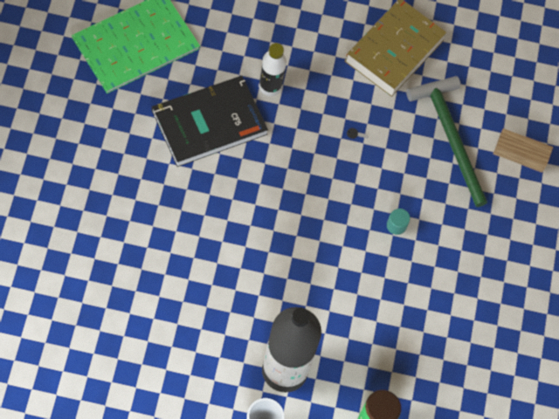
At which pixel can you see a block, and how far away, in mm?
(522,150), 2901 mm

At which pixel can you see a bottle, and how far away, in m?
[291,349], 2.470 m

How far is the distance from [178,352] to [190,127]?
1.539 ft

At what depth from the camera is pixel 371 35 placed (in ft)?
9.780

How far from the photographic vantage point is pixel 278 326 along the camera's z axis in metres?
2.474

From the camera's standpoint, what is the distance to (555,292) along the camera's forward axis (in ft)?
9.244

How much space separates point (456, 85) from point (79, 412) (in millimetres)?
1025

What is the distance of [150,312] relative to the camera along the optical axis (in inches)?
107.46

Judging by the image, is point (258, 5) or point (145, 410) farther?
point (258, 5)

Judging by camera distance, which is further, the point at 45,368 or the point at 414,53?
the point at 414,53

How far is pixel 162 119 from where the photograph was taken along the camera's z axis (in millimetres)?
2874

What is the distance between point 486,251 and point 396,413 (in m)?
0.444

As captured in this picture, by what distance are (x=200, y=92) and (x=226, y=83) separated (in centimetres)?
5.8

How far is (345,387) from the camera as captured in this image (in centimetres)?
270.3

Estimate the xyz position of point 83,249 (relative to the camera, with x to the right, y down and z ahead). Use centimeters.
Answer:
(-38.1, 7.7, 277.0)

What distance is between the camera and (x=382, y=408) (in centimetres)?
256.5

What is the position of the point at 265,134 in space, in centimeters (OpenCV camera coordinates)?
(-2.8, -15.2, 290.2)

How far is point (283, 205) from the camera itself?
111.94 inches

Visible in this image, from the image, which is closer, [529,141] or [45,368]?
[45,368]
